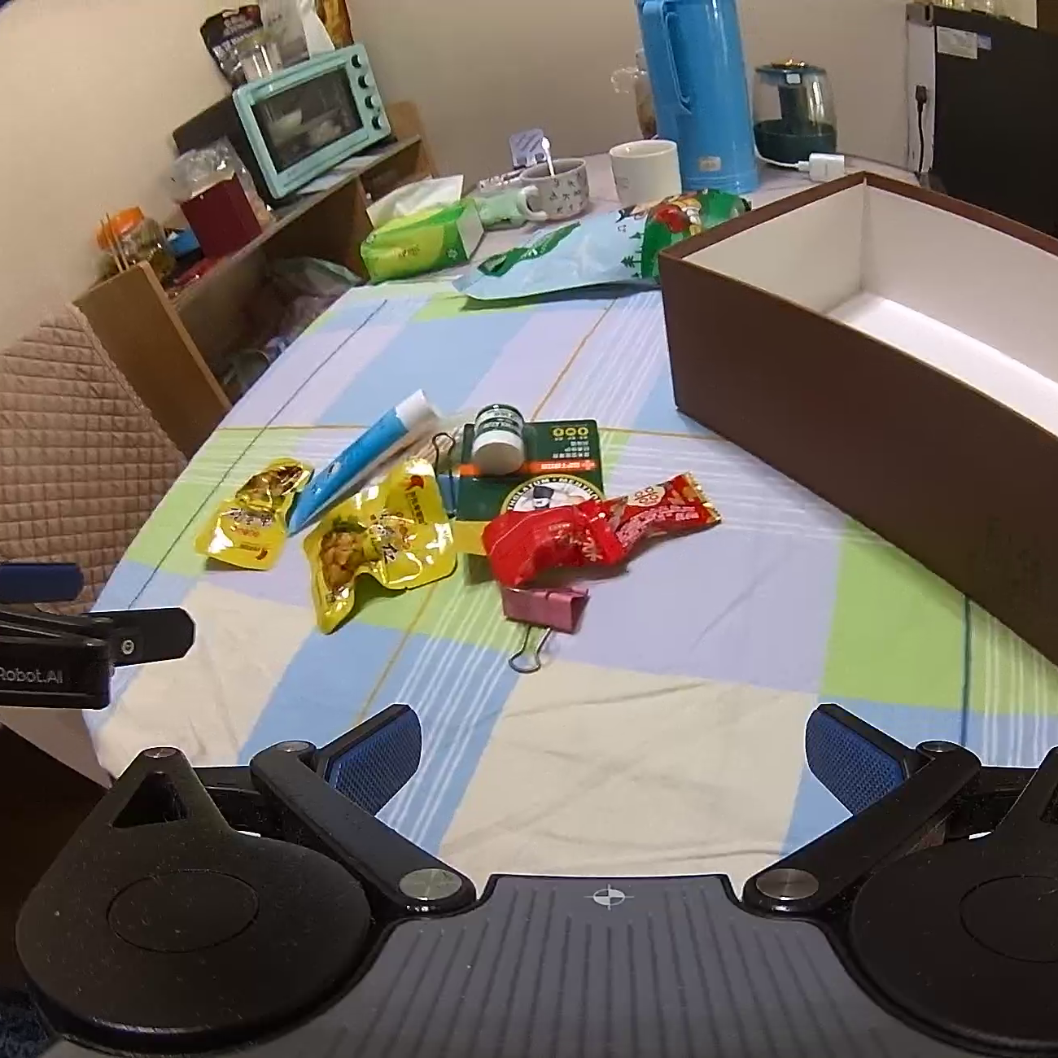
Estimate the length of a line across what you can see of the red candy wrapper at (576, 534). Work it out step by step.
True size ≈ 13.0 cm
Endpoints: (489, 555), (710, 503)
Apparent size = √((710 − 489)² + (555 − 503)²) = 227 px
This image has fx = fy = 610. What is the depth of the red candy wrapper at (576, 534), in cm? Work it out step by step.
Distance = focal length × true size / apparent size = 610 × 13.0 / 227 = 34.9 cm
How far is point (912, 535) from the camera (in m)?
0.30
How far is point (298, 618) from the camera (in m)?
0.35
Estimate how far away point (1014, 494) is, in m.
0.22
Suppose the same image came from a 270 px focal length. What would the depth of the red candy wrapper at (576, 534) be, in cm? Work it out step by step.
Distance = focal length × true size / apparent size = 270 × 13.0 / 227 = 15.5 cm
